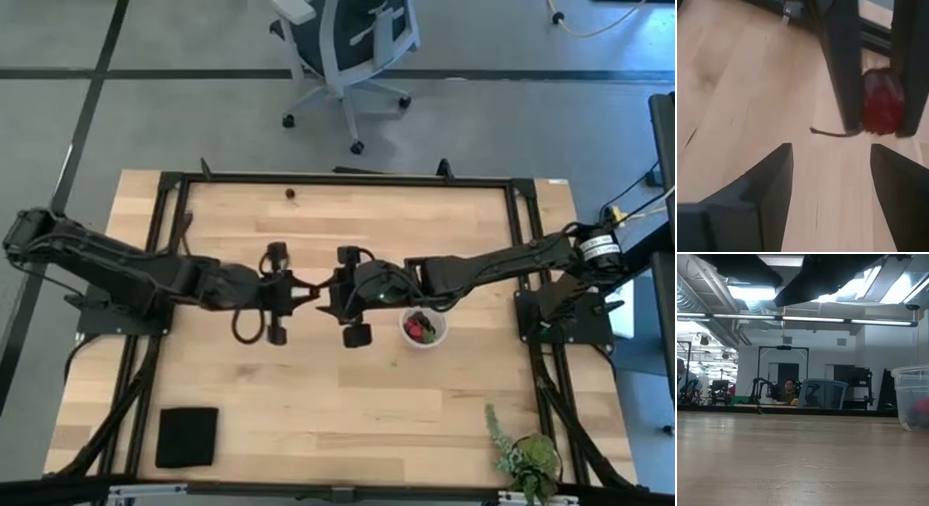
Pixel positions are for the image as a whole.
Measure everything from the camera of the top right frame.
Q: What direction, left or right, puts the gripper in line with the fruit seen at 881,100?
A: right
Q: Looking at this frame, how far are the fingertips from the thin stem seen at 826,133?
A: 237 millimeters
